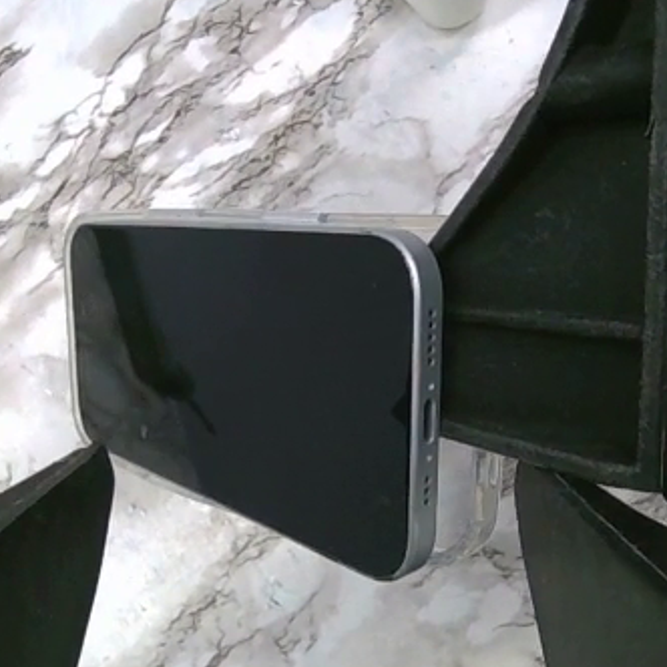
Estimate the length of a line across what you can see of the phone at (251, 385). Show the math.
Actual size ≈ 6.9 cm
Edges: (248, 516), (255, 219)
Size in pixels = √((255 - 248)² + (516 - 219)²) = 297 px
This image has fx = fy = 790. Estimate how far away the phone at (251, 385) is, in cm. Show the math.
Depth = focal length · actual size / size in pixels = 790 · 6.9 / 297 = 18.4 cm
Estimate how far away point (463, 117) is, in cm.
35.0
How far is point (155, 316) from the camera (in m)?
0.207
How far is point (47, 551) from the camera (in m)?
0.115
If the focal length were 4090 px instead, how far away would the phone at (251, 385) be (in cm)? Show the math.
Depth = focal length · actual size / size in pixels = 4090 · 6.9 / 297 = 95.0 cm
